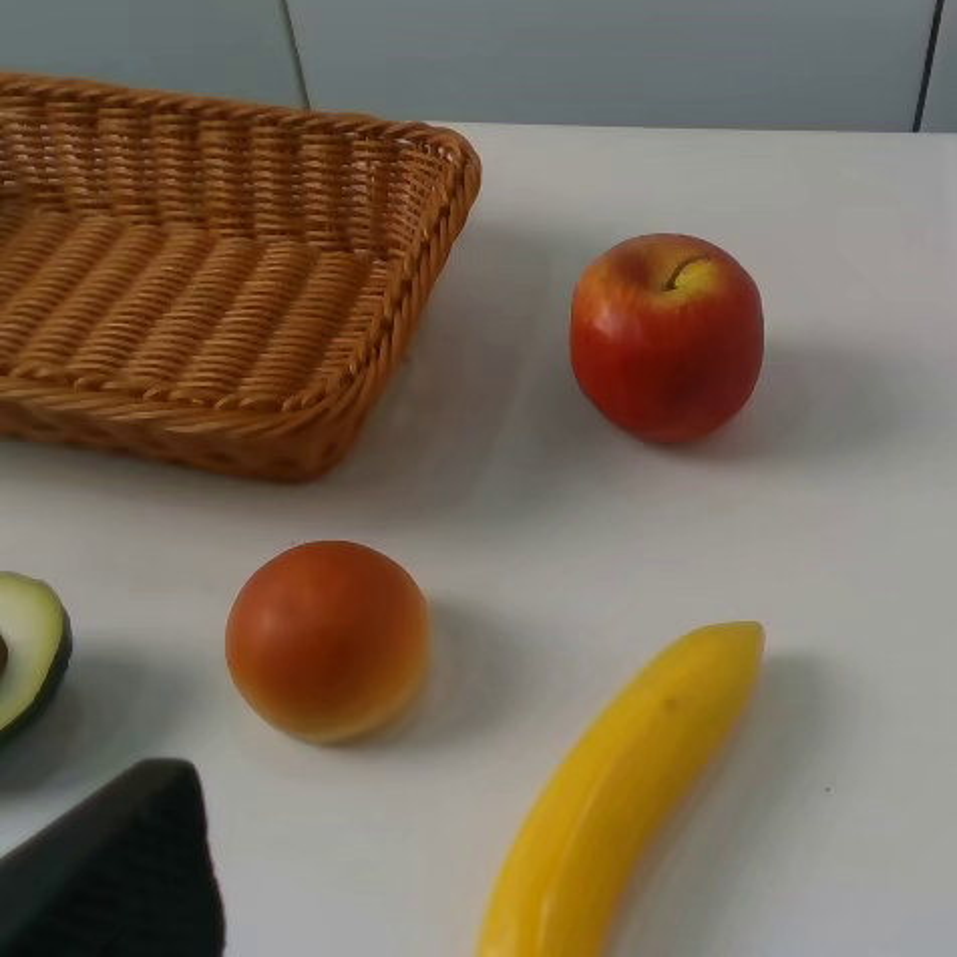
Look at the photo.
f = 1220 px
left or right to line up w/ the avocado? Should be left.
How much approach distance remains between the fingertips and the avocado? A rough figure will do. Looks like 10 inches.
